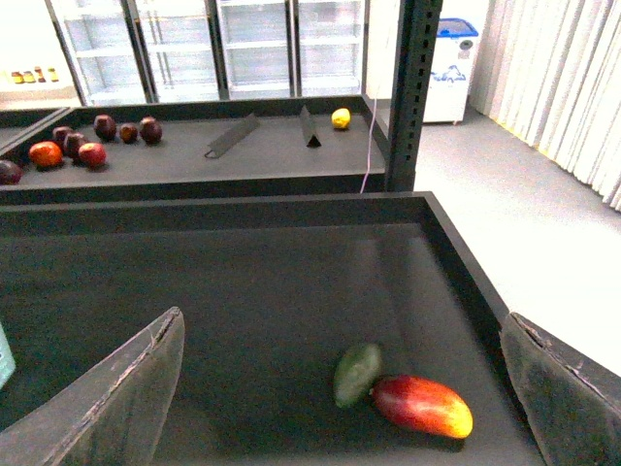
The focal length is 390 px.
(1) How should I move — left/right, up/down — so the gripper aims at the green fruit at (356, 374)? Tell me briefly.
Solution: 50 mm to the right and 330 mm down, roughly.
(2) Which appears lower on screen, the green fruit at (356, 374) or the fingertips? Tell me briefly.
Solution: The green fruit at (356, 374) is lower in the picture.
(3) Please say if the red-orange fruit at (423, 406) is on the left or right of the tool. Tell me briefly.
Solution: Hmm, right.
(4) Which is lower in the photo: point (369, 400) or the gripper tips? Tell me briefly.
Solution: Point (369, 400) is lower in the photo.
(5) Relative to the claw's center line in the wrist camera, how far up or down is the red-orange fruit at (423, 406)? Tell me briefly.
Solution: Estimate: 331 mm down.
